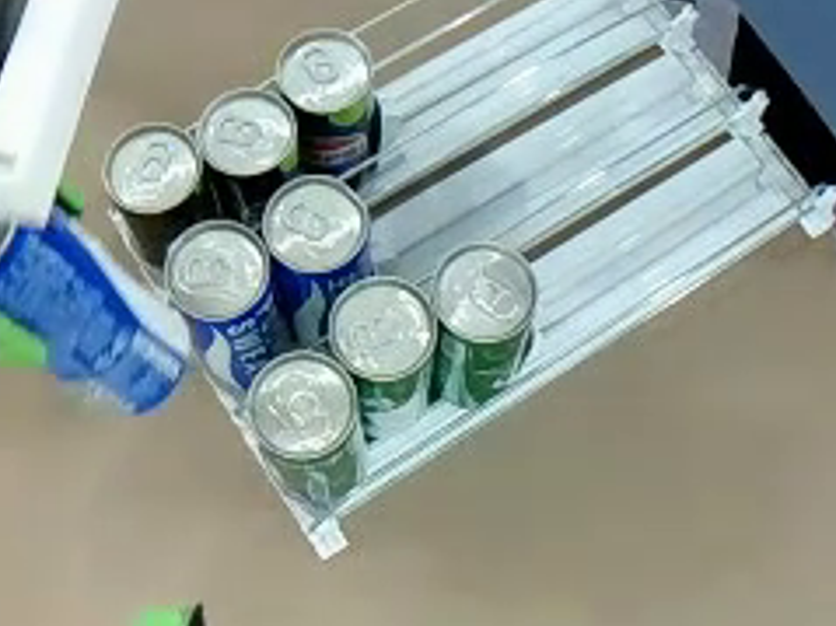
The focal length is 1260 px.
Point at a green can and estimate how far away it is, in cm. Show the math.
Location: (480, 295)
Edge pixels: (438, 326), (533, 326)
Apparent span = 533 − 438 = 95 px
Real span ≈ 4.5 cm
Depth = focal length × real span ÷ apparent span = 1260 × 4.5 ÷ 95 = 59.7 cm
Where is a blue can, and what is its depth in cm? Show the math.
Location: (218, 264)
Edge pixels: (191, 323), (272, 282)
Apparent span = √((272 − 191)² + (323 − 282)²) = 91 px
Real span ≈ 4.4 cm
Depth = focal length × real span ÷ apparent span = 1260 × 4.4 ÷ 91 = 60.9 cm
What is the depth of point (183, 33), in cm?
79.6
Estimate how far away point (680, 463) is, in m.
0.727
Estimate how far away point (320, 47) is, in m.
0.658
